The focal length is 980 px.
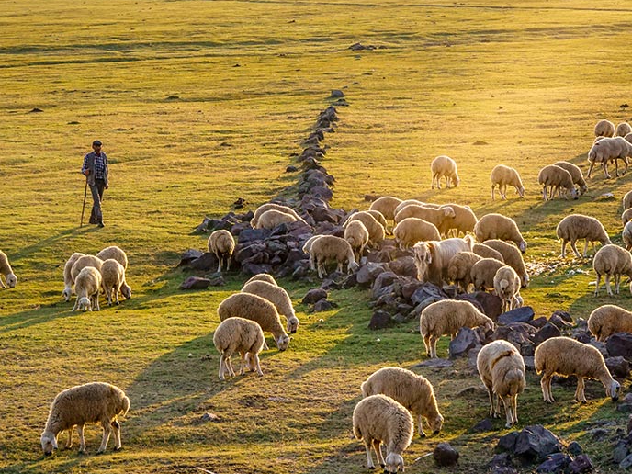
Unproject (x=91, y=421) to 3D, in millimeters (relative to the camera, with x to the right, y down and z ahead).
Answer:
(-3165, 2595, 13868)

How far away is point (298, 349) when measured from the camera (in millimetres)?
18199

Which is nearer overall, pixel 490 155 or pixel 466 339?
pixel 466 339

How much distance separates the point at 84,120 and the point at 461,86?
899 inches

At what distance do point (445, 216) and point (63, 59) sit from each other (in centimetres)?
5936

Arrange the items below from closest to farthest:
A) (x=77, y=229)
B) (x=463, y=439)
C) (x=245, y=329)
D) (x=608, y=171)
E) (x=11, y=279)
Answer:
1. (x=463, y=439)
2. (x=245, y=329)
3. (x=11, y=279)
4. (x=77, y=229)
5. (x=608, y=171)

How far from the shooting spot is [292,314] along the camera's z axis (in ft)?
63.7

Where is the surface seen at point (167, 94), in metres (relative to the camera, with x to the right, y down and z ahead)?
(-9.05, -8.71, 59.94)

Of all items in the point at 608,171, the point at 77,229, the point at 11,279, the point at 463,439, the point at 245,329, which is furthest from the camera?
the point at 608,171

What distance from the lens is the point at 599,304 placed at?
20238mm

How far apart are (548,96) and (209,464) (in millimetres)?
44429

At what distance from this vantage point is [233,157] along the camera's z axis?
130 feet

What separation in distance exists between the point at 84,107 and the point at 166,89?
779 cm

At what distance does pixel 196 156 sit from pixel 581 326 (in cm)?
2478

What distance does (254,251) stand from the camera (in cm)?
2445

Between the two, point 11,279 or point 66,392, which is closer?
point 66,392

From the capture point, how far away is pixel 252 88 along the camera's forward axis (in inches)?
2393

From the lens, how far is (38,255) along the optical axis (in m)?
25.9

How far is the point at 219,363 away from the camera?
17.2 metres

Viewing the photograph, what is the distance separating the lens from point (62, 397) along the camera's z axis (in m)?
13.9

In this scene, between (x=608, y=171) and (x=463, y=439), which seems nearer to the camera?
(x=463, y=439)

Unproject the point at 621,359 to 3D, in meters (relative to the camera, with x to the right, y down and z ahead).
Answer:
(4.86, 1.95, 15.66)

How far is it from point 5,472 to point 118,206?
19151 millimetres
